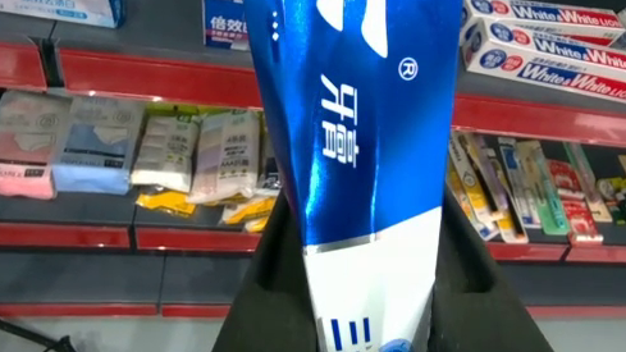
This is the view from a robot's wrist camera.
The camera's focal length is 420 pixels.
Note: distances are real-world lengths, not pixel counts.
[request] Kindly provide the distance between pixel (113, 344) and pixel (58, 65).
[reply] 0.917 metres
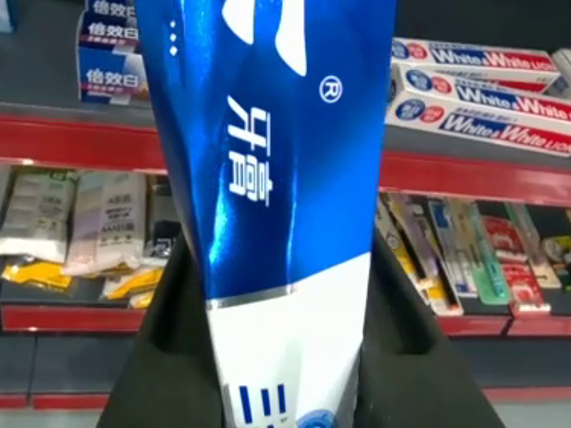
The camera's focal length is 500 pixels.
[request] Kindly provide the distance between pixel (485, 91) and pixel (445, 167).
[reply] 0.079 metres
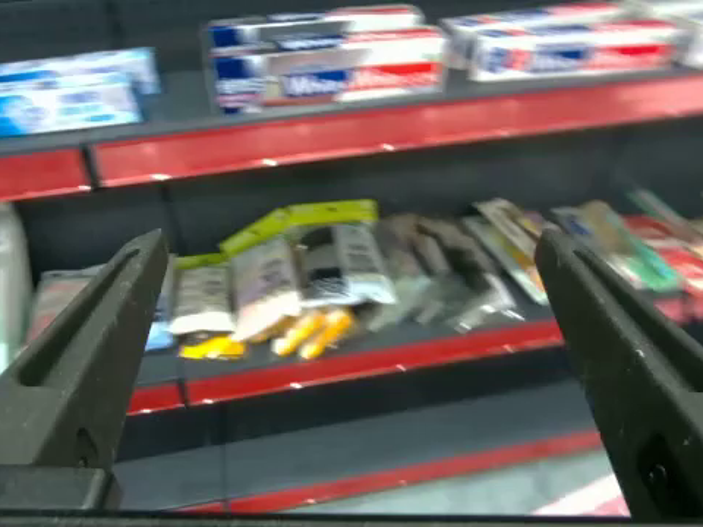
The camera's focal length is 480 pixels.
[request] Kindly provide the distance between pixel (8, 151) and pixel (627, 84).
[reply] 0.632 metres
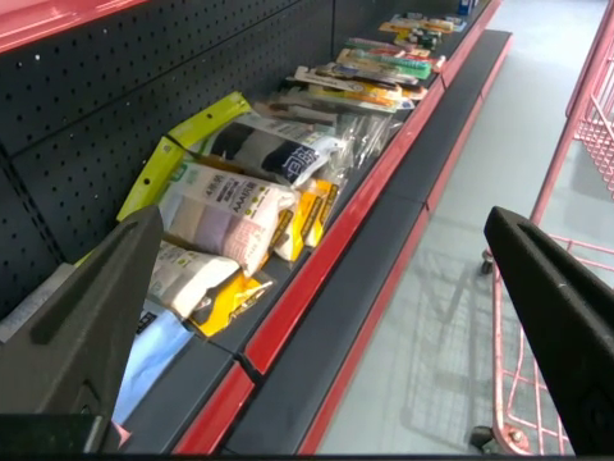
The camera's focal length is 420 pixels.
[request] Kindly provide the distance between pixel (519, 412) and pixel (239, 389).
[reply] 0.763 metres
